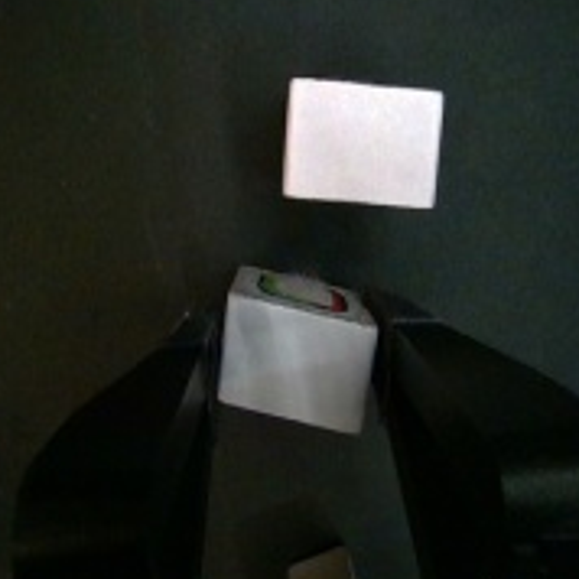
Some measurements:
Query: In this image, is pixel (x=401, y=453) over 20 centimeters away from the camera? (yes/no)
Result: no
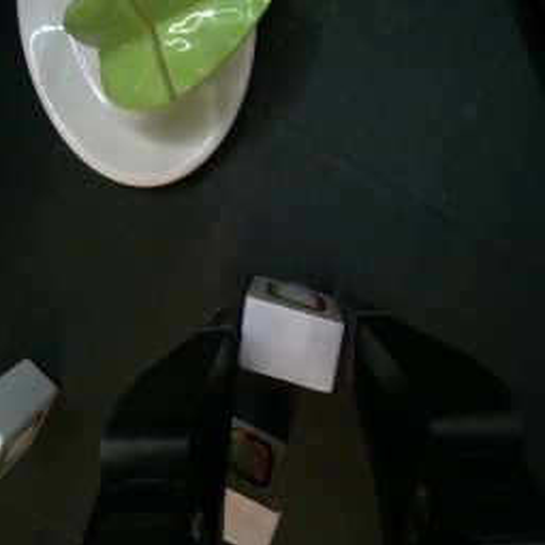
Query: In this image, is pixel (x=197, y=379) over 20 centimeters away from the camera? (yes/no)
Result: no
